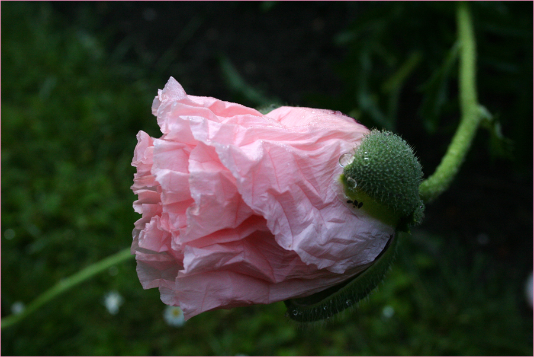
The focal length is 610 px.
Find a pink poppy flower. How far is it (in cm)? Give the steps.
Pixel: (247, 204)
Edges: (133, 186), (394, 229)
Size in the image = sqrt((394 - 133)^2 + (229 - 186)^2) = 265 px
Actual size: about 5.8 cm
Distance from the camera = focal length * actual size / size in the image = 610 * 5.8 / 265 = 13.4 cm
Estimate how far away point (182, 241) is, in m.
0.129
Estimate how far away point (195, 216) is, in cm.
12.7
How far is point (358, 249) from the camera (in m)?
0.138
